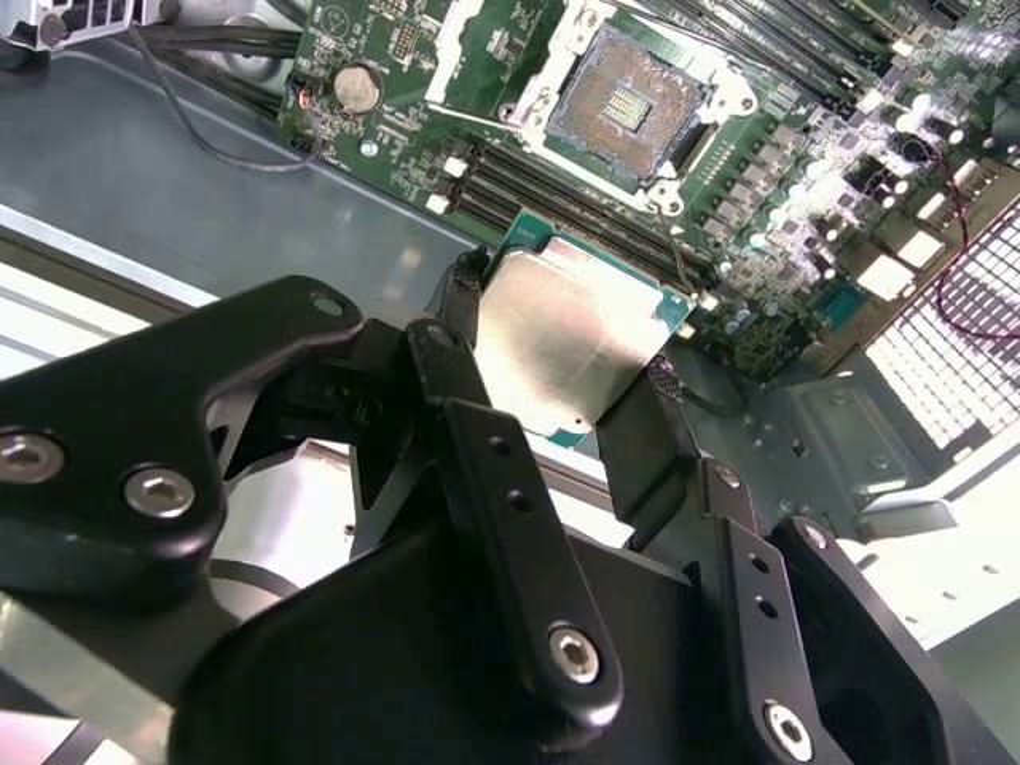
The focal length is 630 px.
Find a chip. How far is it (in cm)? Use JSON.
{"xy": [628, 104], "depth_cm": 28.7}
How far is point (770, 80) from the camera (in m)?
0.281
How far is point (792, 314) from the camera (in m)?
0.350
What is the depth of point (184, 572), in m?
0.060
